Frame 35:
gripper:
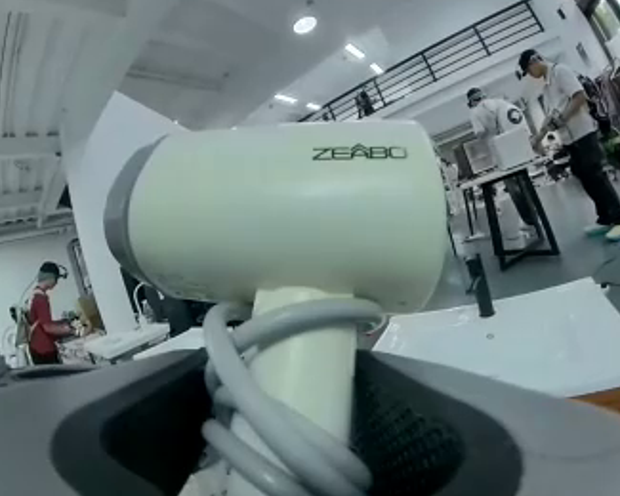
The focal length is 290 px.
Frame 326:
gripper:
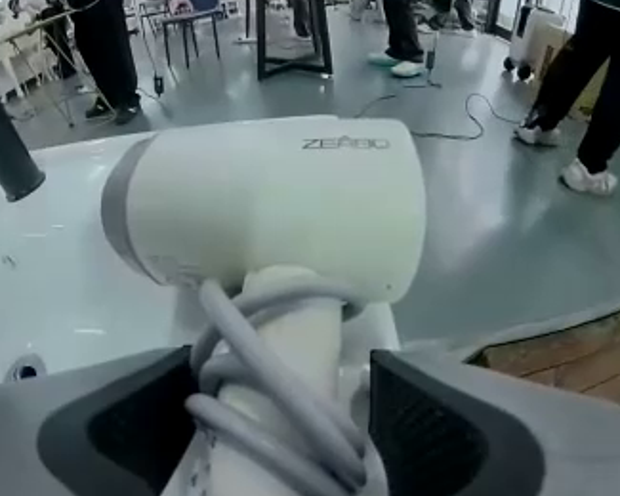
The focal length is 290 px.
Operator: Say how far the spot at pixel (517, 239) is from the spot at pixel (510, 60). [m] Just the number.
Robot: 1.9
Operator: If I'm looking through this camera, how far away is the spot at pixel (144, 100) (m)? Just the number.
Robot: 1.5
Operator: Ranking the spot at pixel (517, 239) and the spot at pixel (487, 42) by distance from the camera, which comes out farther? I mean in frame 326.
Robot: spot at pixel (487, 42)
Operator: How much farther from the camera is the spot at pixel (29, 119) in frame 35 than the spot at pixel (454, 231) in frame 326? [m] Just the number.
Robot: 0.9
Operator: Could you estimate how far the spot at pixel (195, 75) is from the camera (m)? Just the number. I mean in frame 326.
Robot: 1.8
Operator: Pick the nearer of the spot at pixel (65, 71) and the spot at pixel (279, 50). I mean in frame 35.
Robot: spot at pixel (65, 71)
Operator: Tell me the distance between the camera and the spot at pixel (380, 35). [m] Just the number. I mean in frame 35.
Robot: 5.8
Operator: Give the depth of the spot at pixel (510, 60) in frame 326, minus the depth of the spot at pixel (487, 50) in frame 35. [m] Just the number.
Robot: -2.8
